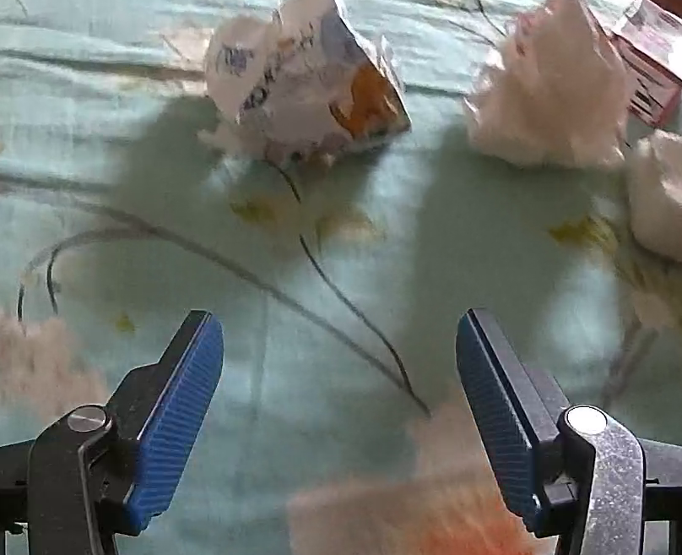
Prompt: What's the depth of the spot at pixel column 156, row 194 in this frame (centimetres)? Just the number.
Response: 16.3

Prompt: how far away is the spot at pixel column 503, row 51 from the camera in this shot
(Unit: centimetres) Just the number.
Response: 18.3

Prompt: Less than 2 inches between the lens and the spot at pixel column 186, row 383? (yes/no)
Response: no

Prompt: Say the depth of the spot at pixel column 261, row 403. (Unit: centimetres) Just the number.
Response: 13.8

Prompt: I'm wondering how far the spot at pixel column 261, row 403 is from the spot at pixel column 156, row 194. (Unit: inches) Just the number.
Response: 3.0

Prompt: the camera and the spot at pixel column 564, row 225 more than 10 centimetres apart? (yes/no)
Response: yes

